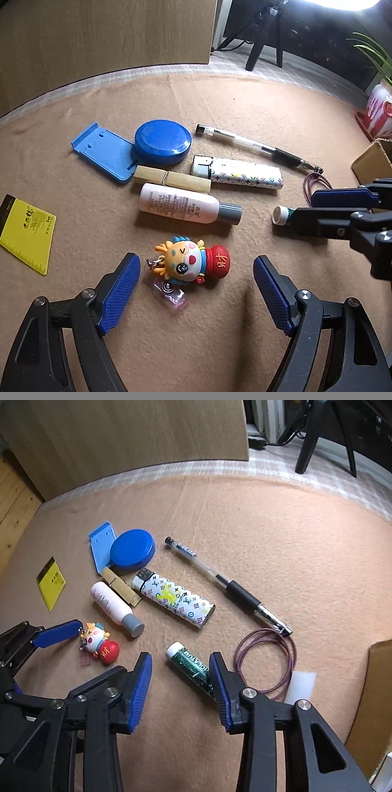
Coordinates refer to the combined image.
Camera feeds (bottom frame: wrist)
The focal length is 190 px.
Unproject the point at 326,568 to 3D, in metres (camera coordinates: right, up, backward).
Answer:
(0.128, 0.029, -0.149)

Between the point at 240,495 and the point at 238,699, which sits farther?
the point at 240,495

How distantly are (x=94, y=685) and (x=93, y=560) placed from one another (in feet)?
0.533

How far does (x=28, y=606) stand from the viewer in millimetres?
222

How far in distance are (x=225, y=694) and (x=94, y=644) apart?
5.22 inches

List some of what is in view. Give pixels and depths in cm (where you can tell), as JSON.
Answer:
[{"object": "green glue stick", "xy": [191, 668], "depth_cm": 13.0}, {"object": "clear pen", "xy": [227, 584]}]

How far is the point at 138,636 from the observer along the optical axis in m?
0.164

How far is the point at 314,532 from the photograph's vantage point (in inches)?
6.45

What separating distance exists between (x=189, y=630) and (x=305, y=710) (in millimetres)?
113

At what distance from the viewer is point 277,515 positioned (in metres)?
0.179

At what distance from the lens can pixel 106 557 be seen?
0.201 metres

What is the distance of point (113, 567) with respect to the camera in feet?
0.650

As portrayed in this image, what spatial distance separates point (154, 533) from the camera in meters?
0.203

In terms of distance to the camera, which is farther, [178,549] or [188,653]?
[178,549]

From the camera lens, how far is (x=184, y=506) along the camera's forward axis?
0.209 metres

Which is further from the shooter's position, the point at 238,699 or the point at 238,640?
the point at 238,640

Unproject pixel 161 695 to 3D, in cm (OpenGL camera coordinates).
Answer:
(-2.8, -8.5, -14.0)

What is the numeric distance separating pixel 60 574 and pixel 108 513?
4.63 inches
